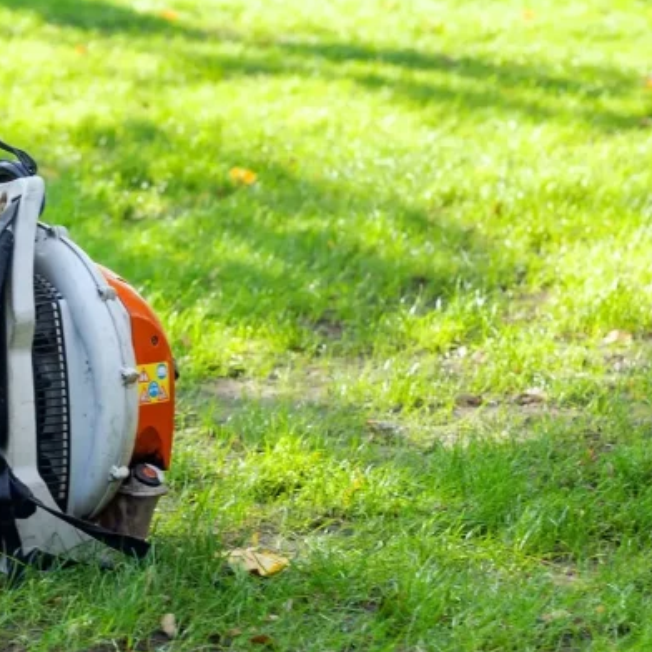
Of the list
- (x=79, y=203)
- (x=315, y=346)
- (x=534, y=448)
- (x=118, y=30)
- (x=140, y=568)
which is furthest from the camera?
(x=118, y=30)

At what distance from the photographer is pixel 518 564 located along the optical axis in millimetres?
3758

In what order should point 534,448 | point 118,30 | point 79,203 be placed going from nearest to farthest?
1. point 534,448
2. point 79,203
3. point 118,30

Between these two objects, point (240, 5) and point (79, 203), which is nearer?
point (79, 203)

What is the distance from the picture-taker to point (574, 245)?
20.5 ft

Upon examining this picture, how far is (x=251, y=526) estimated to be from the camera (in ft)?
13.0

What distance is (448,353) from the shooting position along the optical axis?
17.3 feet

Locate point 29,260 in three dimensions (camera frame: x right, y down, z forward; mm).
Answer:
(-542, -120, 3424)

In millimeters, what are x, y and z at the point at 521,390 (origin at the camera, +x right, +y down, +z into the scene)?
(518, 170, 4940)

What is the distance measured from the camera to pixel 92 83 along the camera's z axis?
872 cm

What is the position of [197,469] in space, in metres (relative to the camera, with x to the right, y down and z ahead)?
(-0.29, 0.33, 4.28)

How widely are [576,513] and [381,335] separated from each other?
151 cm

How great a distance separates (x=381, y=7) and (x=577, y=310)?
5.85 m

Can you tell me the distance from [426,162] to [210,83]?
1882mm

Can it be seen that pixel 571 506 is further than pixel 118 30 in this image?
No

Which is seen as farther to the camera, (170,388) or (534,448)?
(534,448)

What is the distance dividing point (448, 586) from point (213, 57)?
6.26m

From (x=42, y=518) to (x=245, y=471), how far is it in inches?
32.2

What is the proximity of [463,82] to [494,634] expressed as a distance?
19.1ft

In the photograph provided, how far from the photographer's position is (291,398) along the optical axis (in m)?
4.86

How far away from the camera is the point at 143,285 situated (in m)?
5.72

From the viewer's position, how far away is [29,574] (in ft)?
11.6

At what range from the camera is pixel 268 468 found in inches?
168
